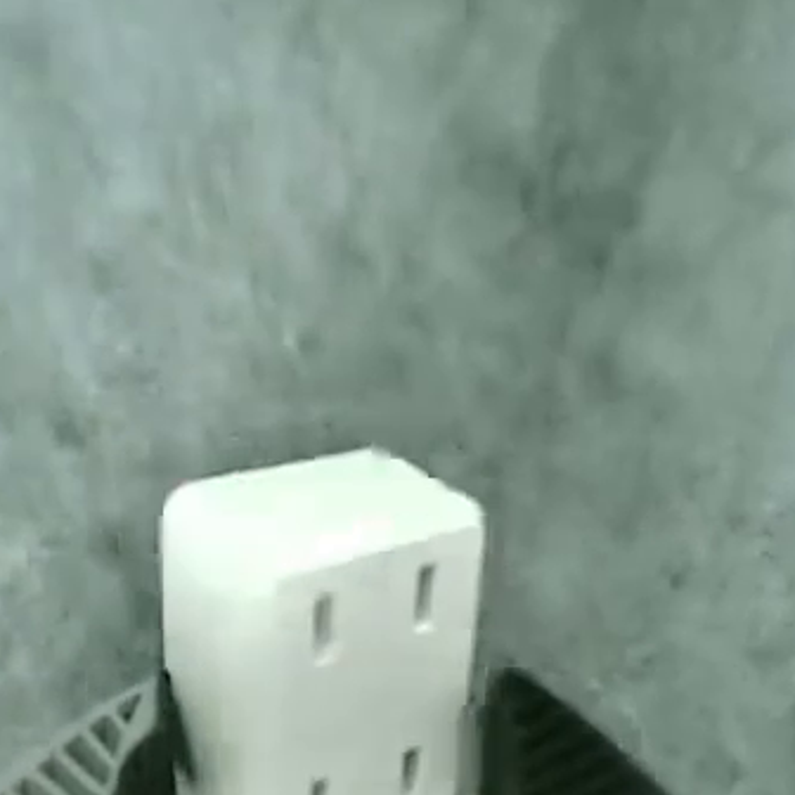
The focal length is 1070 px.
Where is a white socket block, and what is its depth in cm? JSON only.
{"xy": [301, 564], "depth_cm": 10.2}
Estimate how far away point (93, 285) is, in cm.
12.1
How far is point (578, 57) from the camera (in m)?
0.132
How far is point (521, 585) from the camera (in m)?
0.143
